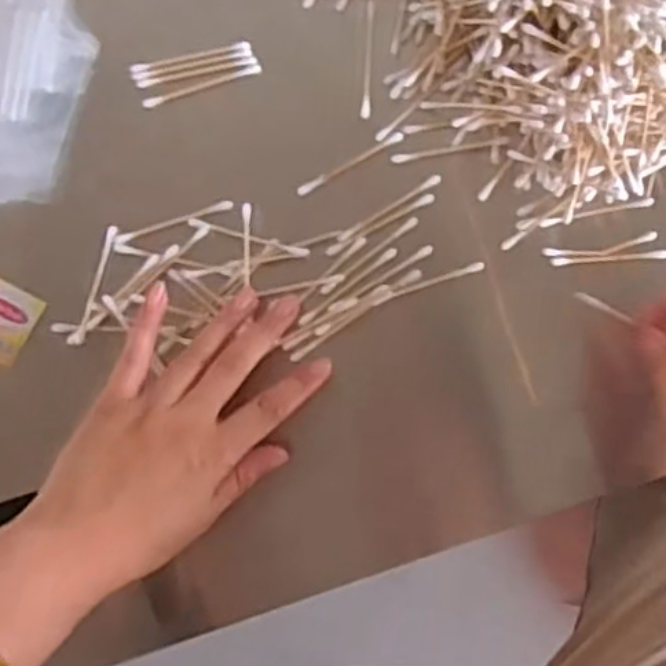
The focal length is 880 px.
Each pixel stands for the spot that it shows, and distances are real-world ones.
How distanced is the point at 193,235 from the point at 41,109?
11.1 cm

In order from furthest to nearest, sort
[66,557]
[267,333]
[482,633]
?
[482,633]
[267,333]
[66,557]

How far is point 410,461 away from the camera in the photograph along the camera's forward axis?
0.91 m

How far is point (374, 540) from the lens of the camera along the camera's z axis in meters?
0.90

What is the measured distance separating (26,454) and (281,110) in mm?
250

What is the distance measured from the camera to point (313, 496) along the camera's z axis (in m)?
0.88

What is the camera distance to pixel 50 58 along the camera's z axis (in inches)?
21.57

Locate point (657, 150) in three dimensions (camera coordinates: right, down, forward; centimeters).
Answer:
(18.3, -10.3, 47.5)

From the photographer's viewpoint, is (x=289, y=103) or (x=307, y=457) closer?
(x=289, y=103)

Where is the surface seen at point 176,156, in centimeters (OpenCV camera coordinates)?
(-8.9, -10.5, 54.9)

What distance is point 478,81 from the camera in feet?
1.70

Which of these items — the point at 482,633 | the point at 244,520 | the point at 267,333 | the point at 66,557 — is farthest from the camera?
the point at 482,633

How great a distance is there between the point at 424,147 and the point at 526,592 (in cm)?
61.4

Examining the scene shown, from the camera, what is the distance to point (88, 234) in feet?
1.80

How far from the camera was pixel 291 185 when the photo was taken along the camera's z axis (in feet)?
1.77

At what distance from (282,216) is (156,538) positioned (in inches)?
7.77

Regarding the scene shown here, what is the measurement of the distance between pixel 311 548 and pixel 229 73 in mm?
494

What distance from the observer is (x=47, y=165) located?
0.55m

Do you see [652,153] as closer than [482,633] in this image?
Yes

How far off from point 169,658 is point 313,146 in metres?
0.61

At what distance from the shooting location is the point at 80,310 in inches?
21.63

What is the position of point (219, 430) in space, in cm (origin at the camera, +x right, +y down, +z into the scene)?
(-5.8, 5.2, 48.7)
